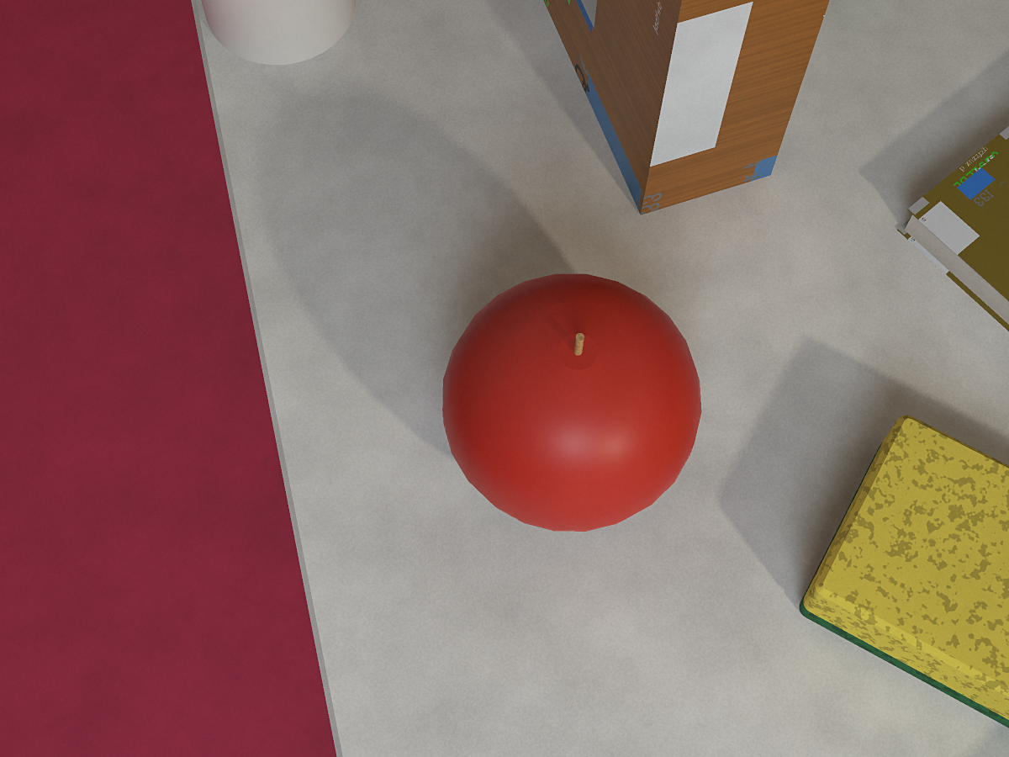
Ranking the spot at <802, 708> and the spot at <193, 300> by depth, the farther comes out as the spot at <193, 300>.
Along the camera's viewing axis, the spot at <831, 224> is 0.541 meters out.
The nearer to the camera, of the spot at <217, 198> and the spot at <802, 101>, is the spot at <802, 101>.
